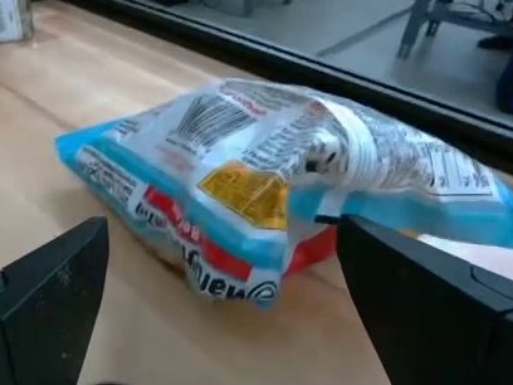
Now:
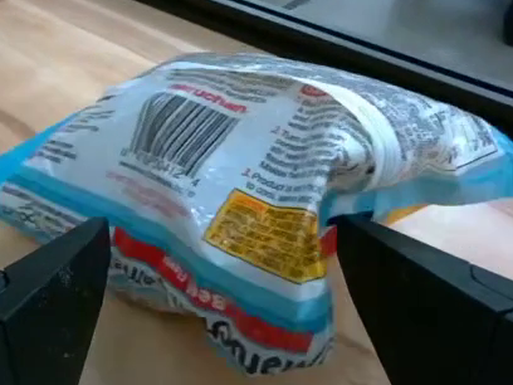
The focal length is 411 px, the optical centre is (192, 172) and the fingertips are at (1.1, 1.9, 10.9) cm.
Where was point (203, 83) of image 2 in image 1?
[243, 92]
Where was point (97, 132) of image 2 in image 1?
[157, 116]
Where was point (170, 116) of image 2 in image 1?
[209, 108]
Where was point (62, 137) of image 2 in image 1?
[132, 118]
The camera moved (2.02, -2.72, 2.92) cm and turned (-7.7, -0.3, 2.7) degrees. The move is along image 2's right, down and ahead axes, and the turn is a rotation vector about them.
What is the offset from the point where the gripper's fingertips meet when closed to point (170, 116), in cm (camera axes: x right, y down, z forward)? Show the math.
Same point in image 1: (209, 108)
Lens distortion: small
Corrected for the turn = (209, 108) rotated by (7.7, 0.3, -2.7) degrees = (207, 49)
Shift in y = 49 - 116 = -67 px
Pixels from centre = 49 - 172 = -123 px
Depth = (focal length * move down - pixels from centre * move ahead) / shift = (411 * (-2.72) - (-123) * 2.92) / (-67) = (-1117.92 - (-359.16)) / (-67) = -758.76 / (-67) = 11.3 cm
Right of the camera = (x - centre x) * depth / focal length = (170 - 192) * 11.3 / 411 = -0.6 cm
Down from the camera = (y - centre y) * depth / focal length = (116 - 172) * 11.3 / 411 = -1.5 cm
From the fingertips = (right, down, depth) - fingertips = (-0.6, -1.5, 11.3) - (1.1, 1.9, 10.9) = (-1.7, -3.4, 0.4) cm
Between the fingers? no
